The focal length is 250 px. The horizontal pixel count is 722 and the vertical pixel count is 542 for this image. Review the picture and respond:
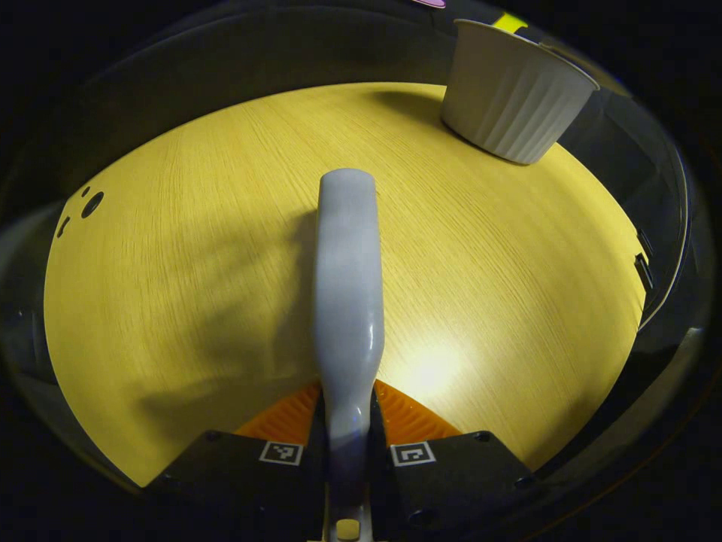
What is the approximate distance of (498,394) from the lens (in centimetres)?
13.8

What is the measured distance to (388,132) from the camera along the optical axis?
0.248 meters

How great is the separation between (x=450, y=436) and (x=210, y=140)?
0.397 m

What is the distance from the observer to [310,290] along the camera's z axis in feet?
0.531

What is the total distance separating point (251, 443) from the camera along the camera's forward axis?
0.061 m

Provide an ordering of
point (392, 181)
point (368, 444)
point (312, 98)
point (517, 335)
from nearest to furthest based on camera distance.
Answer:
point (368, 444)
point (517, 335)
point (392, 181)
point (312, 98)

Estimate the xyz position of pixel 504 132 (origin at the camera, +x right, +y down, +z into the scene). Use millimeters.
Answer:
(179, -192, 209)

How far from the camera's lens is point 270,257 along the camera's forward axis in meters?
0.169

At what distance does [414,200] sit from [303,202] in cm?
9.7

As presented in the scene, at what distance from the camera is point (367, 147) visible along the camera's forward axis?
230 millimetres

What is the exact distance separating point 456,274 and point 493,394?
11.1 centimetres

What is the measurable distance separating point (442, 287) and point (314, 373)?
11.2 cm

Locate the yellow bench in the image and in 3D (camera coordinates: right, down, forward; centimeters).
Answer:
(185, 248), at (-15.0, -2.3, 16.6)

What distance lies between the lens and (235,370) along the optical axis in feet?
0.437

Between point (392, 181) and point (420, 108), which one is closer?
point (392, 181)

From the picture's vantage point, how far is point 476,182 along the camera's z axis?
8.75 inches

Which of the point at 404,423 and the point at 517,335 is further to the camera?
the point at 517,335

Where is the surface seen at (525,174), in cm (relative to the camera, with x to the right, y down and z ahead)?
(22.5, -15.0, 24.6)
